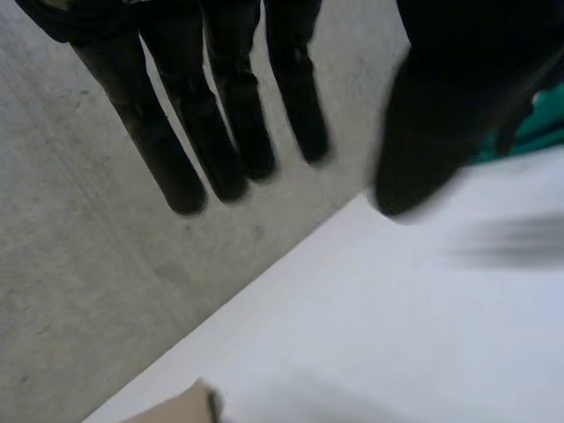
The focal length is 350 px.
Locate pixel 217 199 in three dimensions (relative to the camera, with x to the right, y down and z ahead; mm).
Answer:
(-122, -28, 645)

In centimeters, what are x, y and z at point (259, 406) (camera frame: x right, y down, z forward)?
(-2.1, 17.3, 30.9)

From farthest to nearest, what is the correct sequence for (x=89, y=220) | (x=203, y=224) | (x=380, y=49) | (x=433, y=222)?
(x=380, y=49) → (x=203, y=224) → (x=89, y=220) → (x=433, y=222)

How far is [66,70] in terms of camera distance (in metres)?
0.542

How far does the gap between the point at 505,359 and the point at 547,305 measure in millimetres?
56

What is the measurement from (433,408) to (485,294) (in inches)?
4.43

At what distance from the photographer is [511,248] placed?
1.040 feet

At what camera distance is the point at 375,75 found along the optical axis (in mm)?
900

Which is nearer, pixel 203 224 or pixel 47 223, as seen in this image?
pixel 47 223

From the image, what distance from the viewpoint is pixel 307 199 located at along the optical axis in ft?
2.457

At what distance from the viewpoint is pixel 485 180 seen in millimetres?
484

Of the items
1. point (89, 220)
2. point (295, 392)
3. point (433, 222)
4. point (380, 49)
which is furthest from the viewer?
point (380, 49)

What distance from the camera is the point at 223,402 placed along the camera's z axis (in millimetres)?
346

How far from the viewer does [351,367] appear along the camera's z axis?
0.952 feet

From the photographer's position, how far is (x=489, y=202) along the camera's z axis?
42.2 cm

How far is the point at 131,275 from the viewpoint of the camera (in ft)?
1.830

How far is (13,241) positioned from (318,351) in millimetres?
453

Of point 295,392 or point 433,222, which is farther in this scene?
point 433,222

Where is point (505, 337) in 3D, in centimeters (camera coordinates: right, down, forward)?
(15.2, 8.5, 23.5)

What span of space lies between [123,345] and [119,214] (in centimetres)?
20.8

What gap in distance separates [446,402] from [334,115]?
2.275 ft

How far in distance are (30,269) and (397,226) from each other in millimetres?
534

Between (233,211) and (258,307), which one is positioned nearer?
(258,307)
